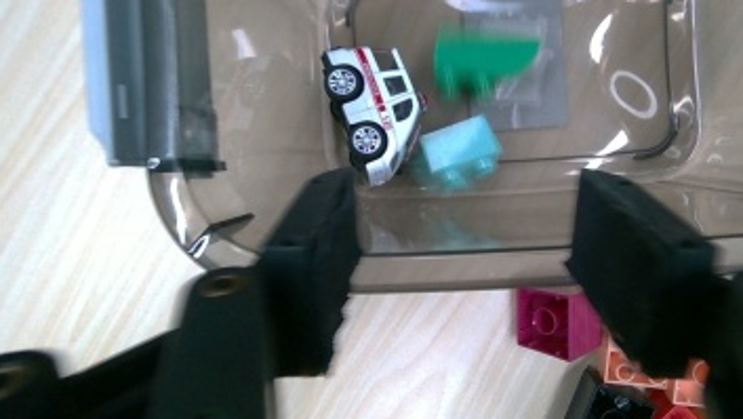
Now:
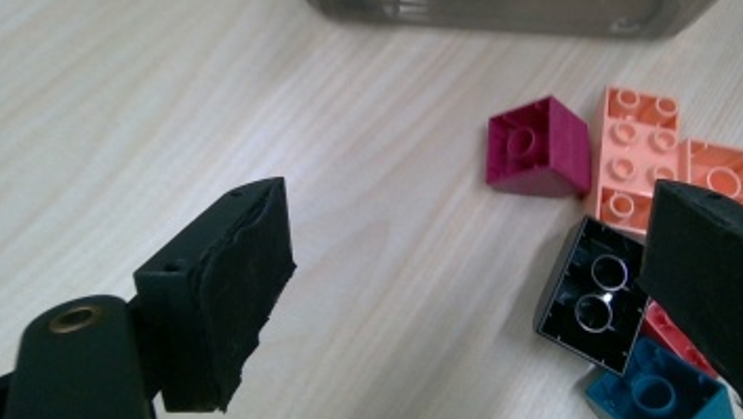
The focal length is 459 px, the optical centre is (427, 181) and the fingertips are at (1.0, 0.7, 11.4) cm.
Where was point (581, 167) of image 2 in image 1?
[594, 337]
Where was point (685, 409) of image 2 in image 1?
out of view
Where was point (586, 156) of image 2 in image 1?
[598, 330]
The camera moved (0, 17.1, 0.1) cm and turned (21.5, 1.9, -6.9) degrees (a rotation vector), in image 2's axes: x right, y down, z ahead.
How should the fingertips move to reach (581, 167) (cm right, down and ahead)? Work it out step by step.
In image 1: (594, 337)
Lens distortion: small
Corrected for the turn = (594, 337) rotated by (-21.5, -1.9, 6.9) degrees = (579, 591)
Disparity in y = 591 - 167 = 424 px
Pixels from centre = 591 - 181 = 410 px
Depth = (focal length * move down - pixels from centre * move ahead) / disparity = (459 * 17.1 - 410 * 0.1) / 424 = (7848.9 - 41) / 424 = 7807.9 / 424 = 18.4 cm
Right of the camera = (x - centre x) * depth / focal length = (581 - 427) * 18.4 / 459 = 6.2 cm
Down from the camera = (y - centre y) * depth / focal length = (167 - 181) * 18.4 / 459 = -0.6 cm
From the fingertips = (right, down, depth) - fingertips = (6.2, -0.6, 18.4) - (1.0, 0.7, 11.4) = (5.2, -1.3, 7.0) cm
Between the fingers? no
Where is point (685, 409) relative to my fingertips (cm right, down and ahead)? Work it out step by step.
In image 1: out of view, so can't triangulate
Estimated depth ≈ 14.8 cm
Right of the camera = (x - centre x) * depth / focal length = (685 - 427) * 14.8 / 459 = 8.3 cm
Down from the camera = (y - centre y) * depth / focal length = (409 - 181) * 14.8 / 459 = 7.4 cm
From the fingertips = (right, down, depth) - fingertips = (8.3, 7.4, 14.8) - (1.0, 0.7, 11.4) = (7.3, 6.7, 3.4) cm
Between the fingers? no
